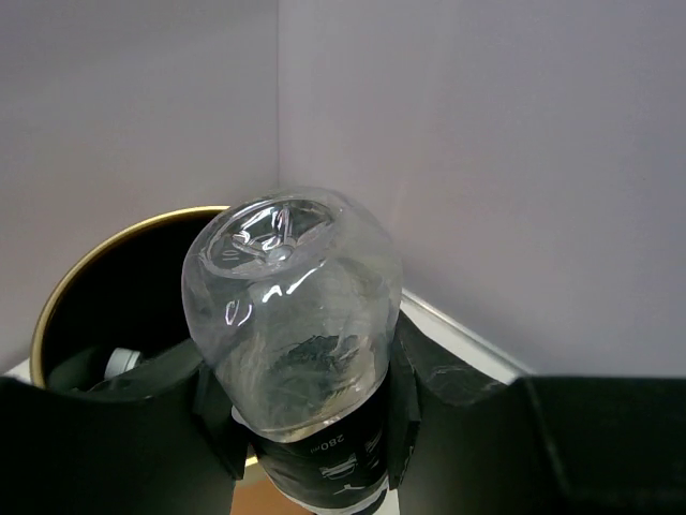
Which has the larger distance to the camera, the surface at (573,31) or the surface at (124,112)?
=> the surface at (124,112)
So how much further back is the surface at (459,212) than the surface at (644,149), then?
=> Around 16.9 cm deeper.
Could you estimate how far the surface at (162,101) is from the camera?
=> That's 50.1 cm.
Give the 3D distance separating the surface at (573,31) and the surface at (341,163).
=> The distance is about 34.7 cm.
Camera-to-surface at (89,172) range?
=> Its depth is about 47.6 cm.
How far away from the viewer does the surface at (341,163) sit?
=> It's 64.9 cm away.
